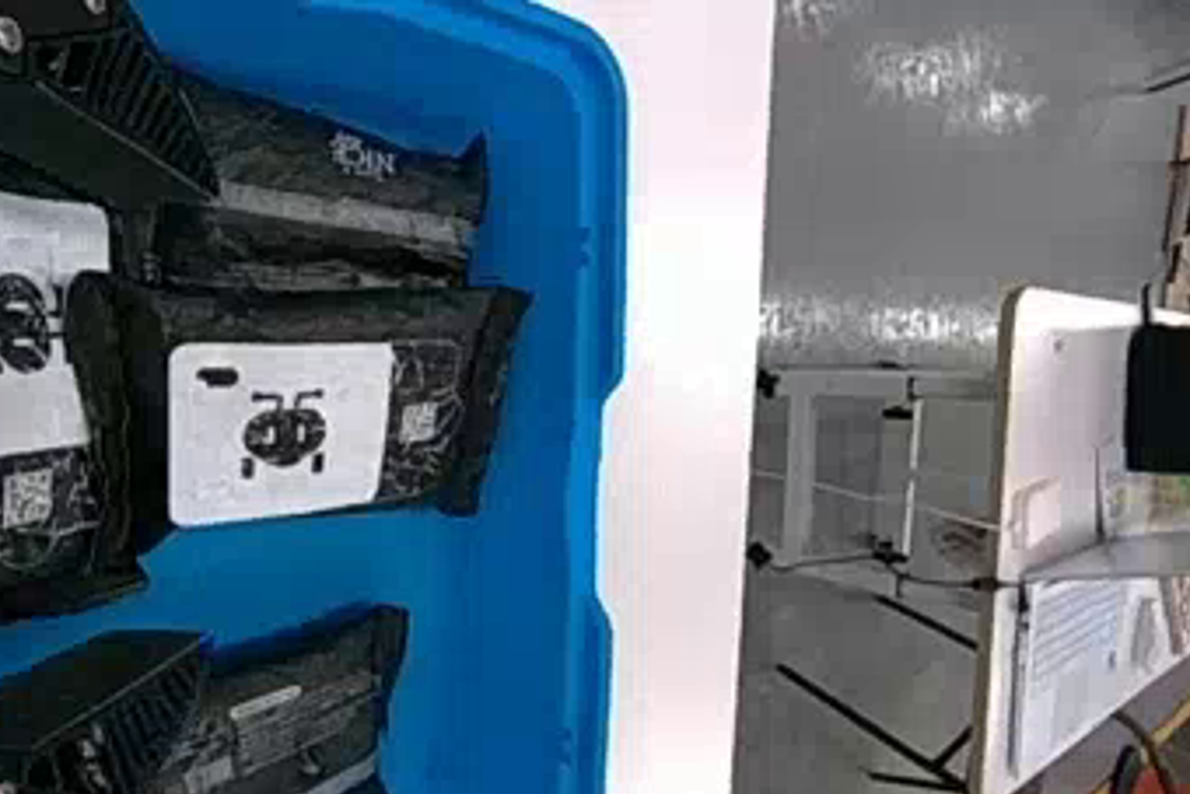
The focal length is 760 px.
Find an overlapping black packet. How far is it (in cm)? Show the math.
Position in the image: (348, 211)
Edge pixels: (306, 288), (338, 124)
Size in the image = √((338 − 306)² + (288 − 124)²) = 167 px
True size ≈ 5.4 cm
Distance = focal length × true size ÷ size in the image = 760 × 5.4 ÷ 167 = 24.6 cm
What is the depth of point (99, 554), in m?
0.21
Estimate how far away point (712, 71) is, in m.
0.39
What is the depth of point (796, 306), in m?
1.76
